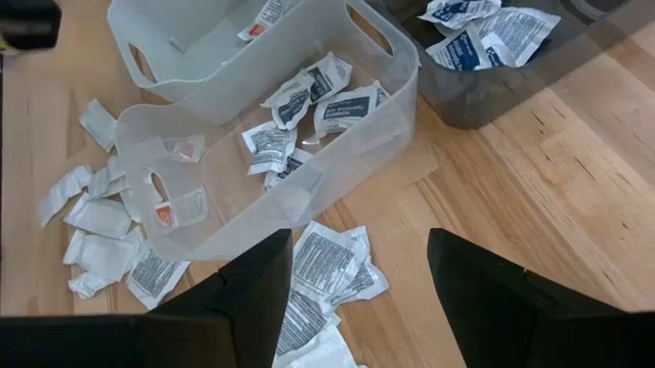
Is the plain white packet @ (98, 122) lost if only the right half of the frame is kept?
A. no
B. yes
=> B
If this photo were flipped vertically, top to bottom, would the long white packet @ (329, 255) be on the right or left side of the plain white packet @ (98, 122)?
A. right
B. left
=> A
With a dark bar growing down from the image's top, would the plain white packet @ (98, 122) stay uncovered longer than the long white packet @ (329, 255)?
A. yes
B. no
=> B
